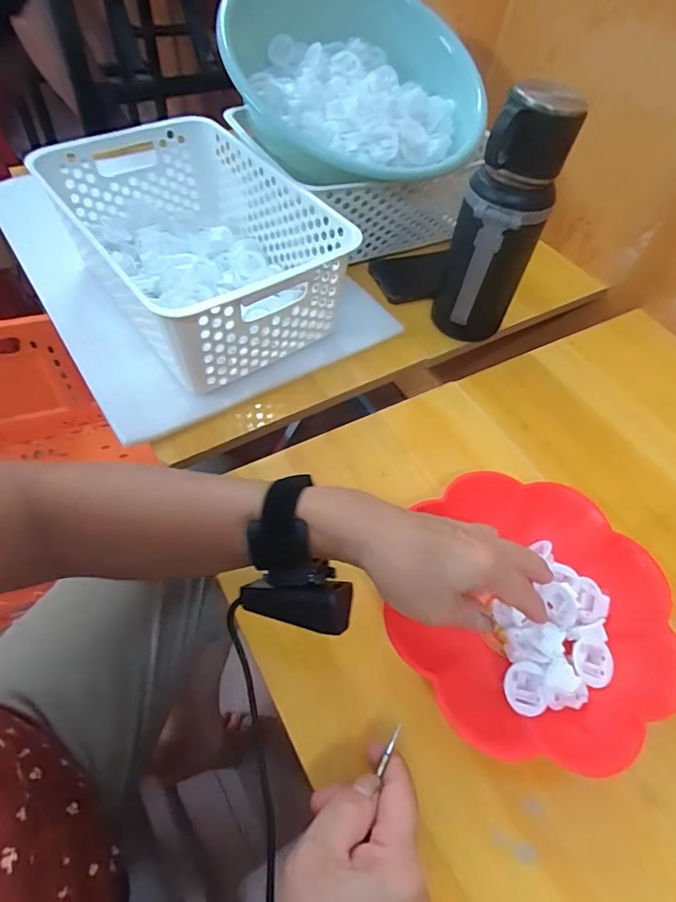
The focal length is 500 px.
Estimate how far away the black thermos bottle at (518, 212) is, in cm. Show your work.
Opposite edges: (557, 84), (449, 337)
Physical span ≈ 26.9 cm
Span in pixels = √((557 - 449)² + (337 - 84)²) = 275 px
Depth = focal length × physical span / span in pixels = 500 × 26.9 / 275 = 48.9 cm
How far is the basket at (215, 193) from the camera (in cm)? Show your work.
Opposite edges: (116, 131), (294, 354)
Physical span ≈ 30.1 cm
Span in pixels = √((294 - 116)² + (354 - 131)²) = 285 px
Depth = focal length × physical span / span in pixels = 500 × 30.1 / 285 = 52.8 cm
